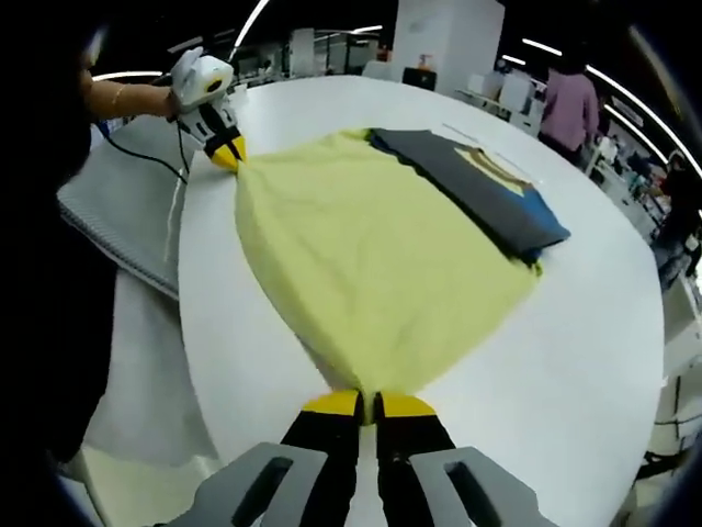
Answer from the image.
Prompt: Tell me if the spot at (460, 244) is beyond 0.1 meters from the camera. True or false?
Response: true

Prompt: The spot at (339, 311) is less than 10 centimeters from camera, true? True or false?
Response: false

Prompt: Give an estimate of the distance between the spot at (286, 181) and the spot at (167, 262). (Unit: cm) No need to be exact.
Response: approximately 16 centimeters

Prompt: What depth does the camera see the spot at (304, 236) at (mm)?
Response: approximately 194 millimeters

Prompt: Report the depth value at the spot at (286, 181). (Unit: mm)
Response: approximately 247 millimeters

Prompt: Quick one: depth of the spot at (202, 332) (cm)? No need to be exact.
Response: approximately 14 centimeters

